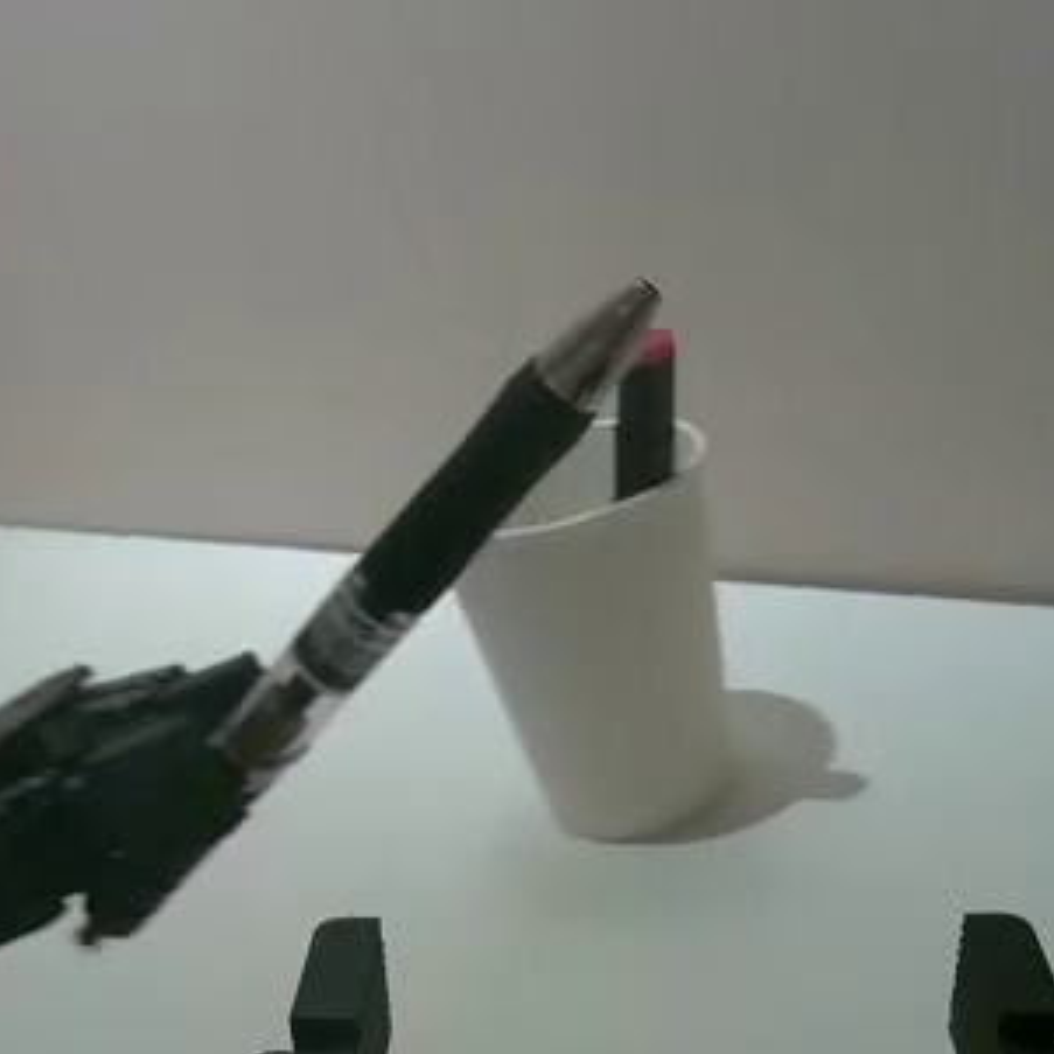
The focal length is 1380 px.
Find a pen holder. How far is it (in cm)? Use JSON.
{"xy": [590, 604], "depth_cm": 37.9}
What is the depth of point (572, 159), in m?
0.532
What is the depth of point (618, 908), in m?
0.403
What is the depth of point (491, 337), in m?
0.606
